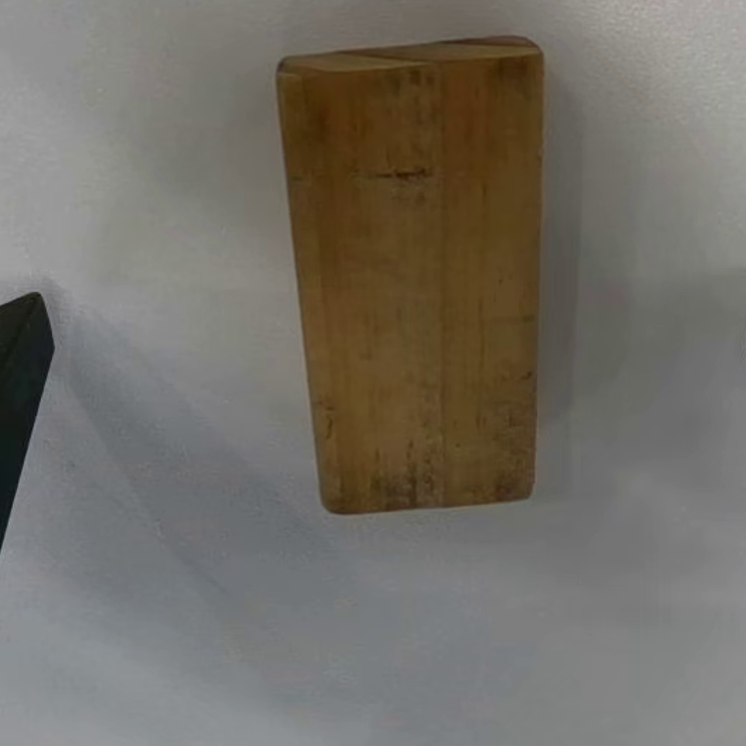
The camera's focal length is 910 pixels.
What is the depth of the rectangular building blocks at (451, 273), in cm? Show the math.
True size ≈ 3.1 cm
Endpoints: (298, 287), (539, 266)
Size in pixels = √((539 − 298)² + (287 − 266)²) = 242 px
Depth = focal length × true size / size in pixels = 910 × 3.1 / 242 = 11.7 cm
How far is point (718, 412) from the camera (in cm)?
15.5
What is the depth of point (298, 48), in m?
0.13
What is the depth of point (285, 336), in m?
0.15
